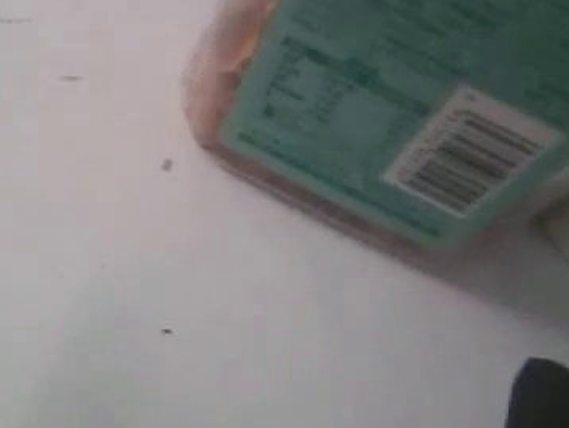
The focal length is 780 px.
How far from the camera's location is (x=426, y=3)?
5.03 inches

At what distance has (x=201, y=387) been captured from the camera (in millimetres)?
177

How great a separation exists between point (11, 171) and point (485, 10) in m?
0.12

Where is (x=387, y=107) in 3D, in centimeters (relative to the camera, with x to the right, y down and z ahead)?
(1.9, -2.0, 15.0)

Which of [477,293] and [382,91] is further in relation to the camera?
[477,293]

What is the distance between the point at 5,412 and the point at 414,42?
4.48 inches

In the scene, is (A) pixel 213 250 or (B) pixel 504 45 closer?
(B) pixel 504 45

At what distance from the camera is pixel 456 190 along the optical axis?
0.16 metres

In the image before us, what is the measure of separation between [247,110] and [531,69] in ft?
0.20

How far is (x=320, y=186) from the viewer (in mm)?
181

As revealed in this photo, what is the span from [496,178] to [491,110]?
20 mm

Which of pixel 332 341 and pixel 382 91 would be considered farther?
pixel 332 341

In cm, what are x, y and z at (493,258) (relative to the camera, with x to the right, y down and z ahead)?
(5.3, 1.1, 20.6)

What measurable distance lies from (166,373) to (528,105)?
96mm

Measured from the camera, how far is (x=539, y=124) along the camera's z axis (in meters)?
0.14

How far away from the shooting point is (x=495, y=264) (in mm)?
205

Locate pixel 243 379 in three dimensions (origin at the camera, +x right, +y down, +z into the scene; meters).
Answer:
(-0.009, 0.038, 0.180)

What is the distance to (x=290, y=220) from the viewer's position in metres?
0.20

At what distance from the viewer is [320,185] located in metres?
0.18

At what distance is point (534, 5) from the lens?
12.1cm

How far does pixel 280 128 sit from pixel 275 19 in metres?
0.03
